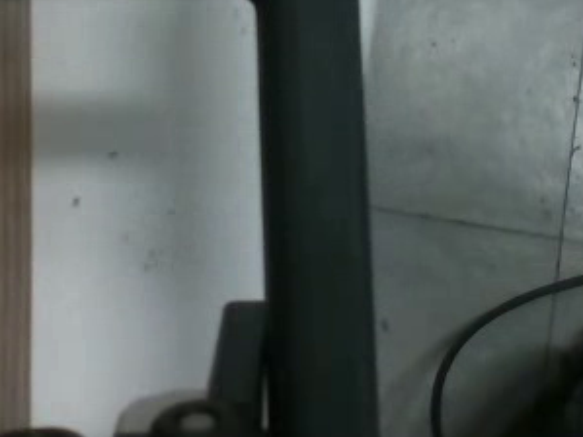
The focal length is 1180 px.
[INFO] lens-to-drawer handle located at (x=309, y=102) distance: 5.3 inches.
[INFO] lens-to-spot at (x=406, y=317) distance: 31.9 inches.
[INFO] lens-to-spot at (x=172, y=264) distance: 9.7 inches.
